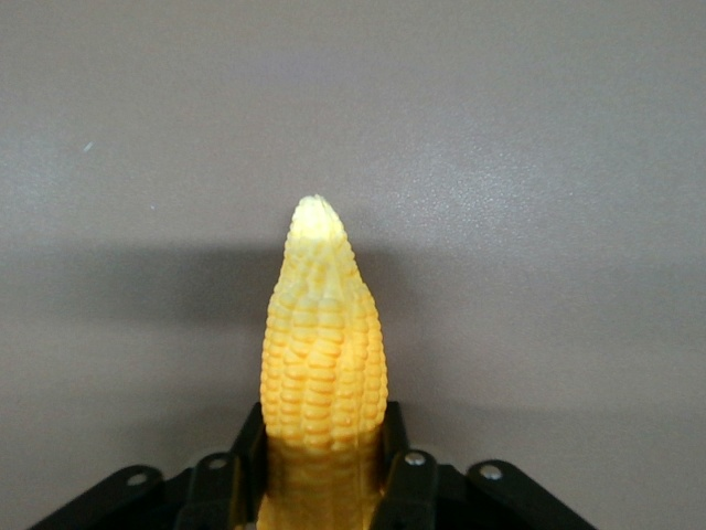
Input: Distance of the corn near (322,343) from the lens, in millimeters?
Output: Depth: 126 mm.
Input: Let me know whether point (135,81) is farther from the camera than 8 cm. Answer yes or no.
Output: Yes
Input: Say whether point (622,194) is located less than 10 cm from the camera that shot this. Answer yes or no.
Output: No
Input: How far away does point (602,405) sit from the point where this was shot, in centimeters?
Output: Point (602,405) sits about 15.8 cm away.
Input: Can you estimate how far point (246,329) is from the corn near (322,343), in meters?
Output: Approximately 0.048 m.
